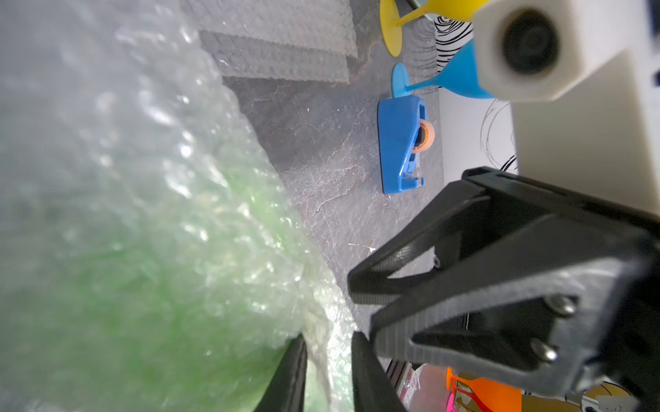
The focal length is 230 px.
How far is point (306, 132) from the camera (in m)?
0.20
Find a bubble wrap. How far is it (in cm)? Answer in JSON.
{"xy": [246, 57], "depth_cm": 14.8}
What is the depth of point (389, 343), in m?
0.09
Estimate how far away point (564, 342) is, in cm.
8.2
